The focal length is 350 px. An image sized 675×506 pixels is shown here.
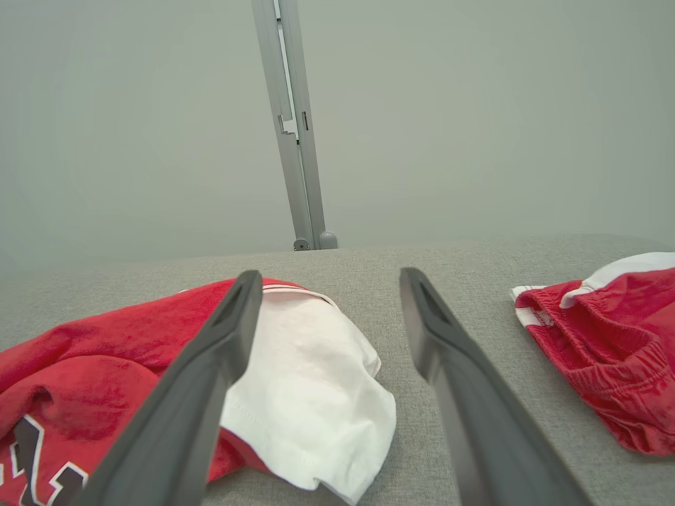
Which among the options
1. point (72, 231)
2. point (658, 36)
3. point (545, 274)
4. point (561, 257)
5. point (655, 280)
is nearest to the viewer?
point (655, 280)

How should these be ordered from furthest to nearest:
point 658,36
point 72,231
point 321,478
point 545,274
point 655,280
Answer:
point 72,231, point 658,36, point 545,274, point 655,280, point 321,478

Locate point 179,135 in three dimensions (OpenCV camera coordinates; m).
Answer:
(-0.319, -0.236, 0.678)

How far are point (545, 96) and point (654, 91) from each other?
186 millimetres

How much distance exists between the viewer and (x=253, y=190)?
2.386ft

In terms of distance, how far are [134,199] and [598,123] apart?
0.94m

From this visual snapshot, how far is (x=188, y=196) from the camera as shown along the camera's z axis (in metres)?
0.74

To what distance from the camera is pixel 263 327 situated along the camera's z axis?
0.22 meters

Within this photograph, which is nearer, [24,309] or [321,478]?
[321,478]

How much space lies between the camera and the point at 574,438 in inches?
8.20

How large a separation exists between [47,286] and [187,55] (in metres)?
0.46

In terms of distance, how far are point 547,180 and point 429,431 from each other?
2.109ft

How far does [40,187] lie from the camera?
746 mm

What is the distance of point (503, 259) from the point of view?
0.39 meters

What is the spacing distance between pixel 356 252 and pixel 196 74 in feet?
1.55

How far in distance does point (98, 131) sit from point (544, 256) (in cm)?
82.0

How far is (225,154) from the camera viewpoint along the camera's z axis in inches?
27.31

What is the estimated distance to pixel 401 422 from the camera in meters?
0.23

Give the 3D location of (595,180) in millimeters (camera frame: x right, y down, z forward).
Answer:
(498, -140, 687)

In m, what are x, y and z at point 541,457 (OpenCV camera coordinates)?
(0.035, 0.035, 0.060)

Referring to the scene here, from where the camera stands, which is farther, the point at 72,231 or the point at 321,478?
the point at 72,231

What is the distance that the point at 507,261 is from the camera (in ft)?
1.28

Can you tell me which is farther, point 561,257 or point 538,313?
point 561,257
